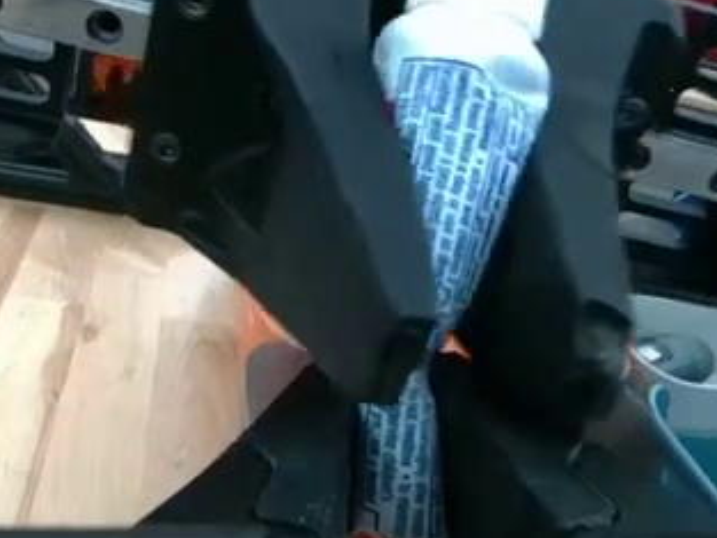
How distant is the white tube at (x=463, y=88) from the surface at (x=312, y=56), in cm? 2.0 cm
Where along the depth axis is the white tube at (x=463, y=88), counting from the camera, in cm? 9.0 cm
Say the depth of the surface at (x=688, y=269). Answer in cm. 17.5 cm
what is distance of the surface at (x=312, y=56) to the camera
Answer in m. 0.095 m
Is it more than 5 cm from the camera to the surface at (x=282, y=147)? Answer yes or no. yes
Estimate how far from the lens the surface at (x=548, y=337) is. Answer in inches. 3.1 in
